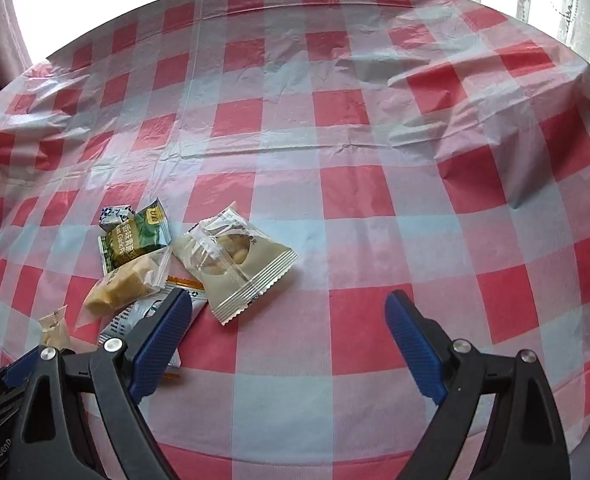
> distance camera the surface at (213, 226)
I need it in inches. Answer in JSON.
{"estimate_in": 6.8}
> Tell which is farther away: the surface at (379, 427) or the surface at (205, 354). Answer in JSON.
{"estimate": "surface at (205, 354)"}
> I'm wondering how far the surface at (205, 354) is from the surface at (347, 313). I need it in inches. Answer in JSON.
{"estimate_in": 3.6}
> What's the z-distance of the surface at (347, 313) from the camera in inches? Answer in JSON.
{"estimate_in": 6.2}
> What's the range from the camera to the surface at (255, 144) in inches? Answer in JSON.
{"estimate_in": 9.5}
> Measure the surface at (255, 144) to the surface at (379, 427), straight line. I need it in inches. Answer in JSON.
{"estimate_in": 9.9}
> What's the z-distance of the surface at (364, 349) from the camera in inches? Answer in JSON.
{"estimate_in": 5.6}
